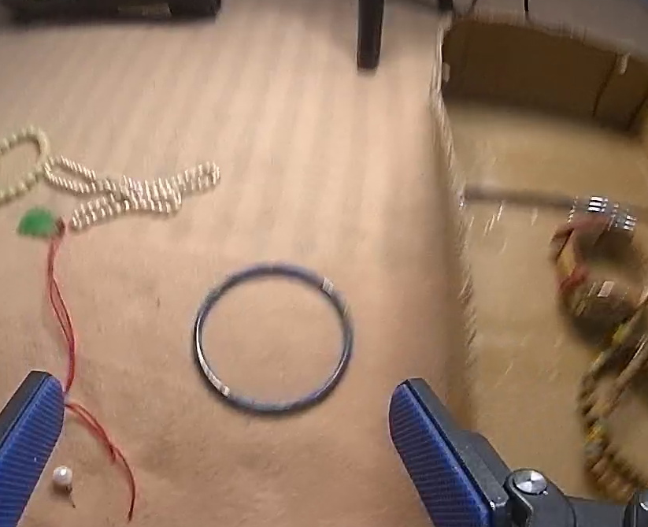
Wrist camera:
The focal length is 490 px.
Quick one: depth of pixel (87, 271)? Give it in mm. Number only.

226

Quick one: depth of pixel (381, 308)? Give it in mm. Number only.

224

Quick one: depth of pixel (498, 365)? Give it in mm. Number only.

206

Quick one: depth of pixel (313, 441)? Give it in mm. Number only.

192

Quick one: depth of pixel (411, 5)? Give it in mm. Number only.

367

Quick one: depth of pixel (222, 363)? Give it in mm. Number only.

207

